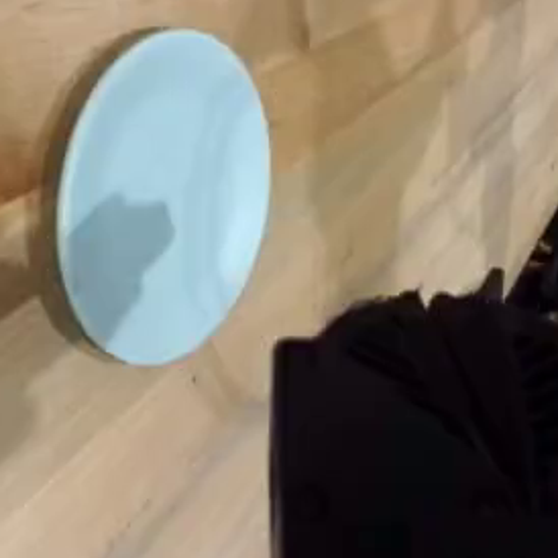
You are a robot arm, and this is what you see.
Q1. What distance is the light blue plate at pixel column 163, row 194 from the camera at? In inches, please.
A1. 9.9 inches.

